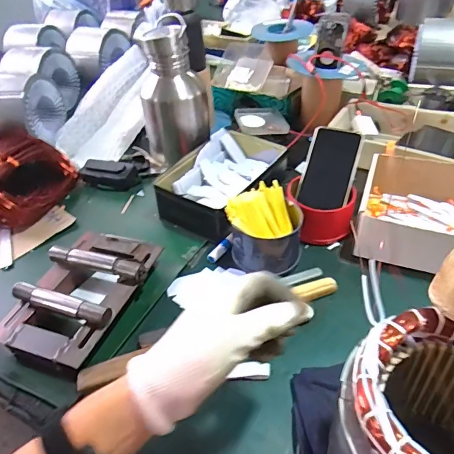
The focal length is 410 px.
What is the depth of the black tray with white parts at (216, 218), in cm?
69.7
